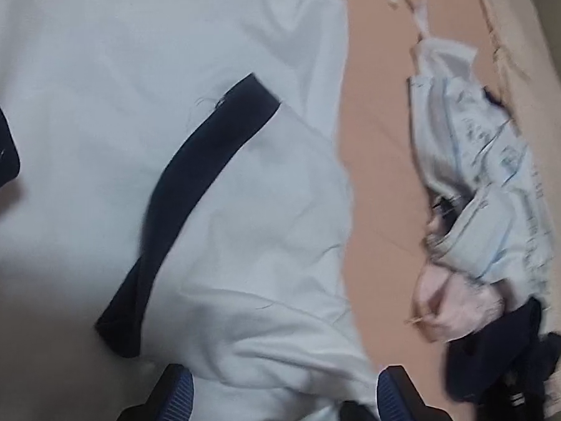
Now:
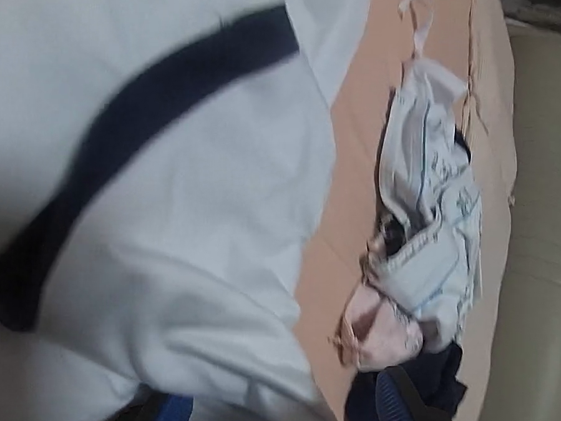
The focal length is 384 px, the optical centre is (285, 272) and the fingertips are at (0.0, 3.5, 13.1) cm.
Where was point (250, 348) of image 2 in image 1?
[299, 345]
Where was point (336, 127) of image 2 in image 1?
[341, 147]
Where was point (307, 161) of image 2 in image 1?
[320, 186]
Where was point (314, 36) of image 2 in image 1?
[296, 81]
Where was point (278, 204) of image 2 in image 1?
[304, 226]
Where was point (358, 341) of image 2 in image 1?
[433, 317]
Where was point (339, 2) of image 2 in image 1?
[317, 32]
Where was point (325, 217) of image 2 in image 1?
[355, 222]
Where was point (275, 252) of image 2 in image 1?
[314, 262]
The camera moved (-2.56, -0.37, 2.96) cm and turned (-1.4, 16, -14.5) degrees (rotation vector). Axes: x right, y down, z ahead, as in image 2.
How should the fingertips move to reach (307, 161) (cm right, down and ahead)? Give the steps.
In image 1: (320, 186)
Lens distortion: small
Without the rotation = (320, 186) rotated by (1.4, -16, 14.5) degrees = (235, 174)
Shift in x = 235 - 307 = -72 px
Pixels from centre = 235 - 285 = -50 px
Depth = (focal length * move right - pixels from centre * move ahead) / shift = (384 * (-2.56) - (-50) * 2.96) / (-72) = (-983.04 - (-148)) / (-72) = -835.04 / (-72) = 11.6 cm
Right of the camera: about 0.7 cm
Down from the camera: about -3.5 cm
From the fingertips = (right, down, depth) - fingertips = (0.7, -3.5, 11.6) - (0.0, 3.5, 13.1) = (0.7, -7.0, -1.5) cm
Between the fingers? no
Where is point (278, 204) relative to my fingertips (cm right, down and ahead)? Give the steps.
In image 1: (304, 226)
Lens distortion: small
Without the rotation = (304, 226) rotated by (1.4, -16, 14.5) degrees = (209, 208)
Shift in x = 209 - 278 = -69 px
Pixels from centre = 209 - 285 = -76 px
Depth = (focal length * move right - pixels from centre * move ahead) / shift = (384 * (-2.56) - (-76) * 2.96) / (-69) = (-983.04 - (-224.96)) / (-69) = -758.08 / (-69) = 11.0 cm
Right of the camera = (x - centre x) * depth / focal length = (278 - 285) * 11.0 / 384 = -0.2 cm
Down from the camera = (y - centre y) * depth / focal length = (204 - 272) * 11.0 / 384 = -1.9 cm
From the fingertips = (right, down, depth) - fingertips = (-0.2, -1.9, 11.0) - (0.0, 3.5, 13.1) = (-0.2, -5.4, -2.1) cm
Between the fingers? no
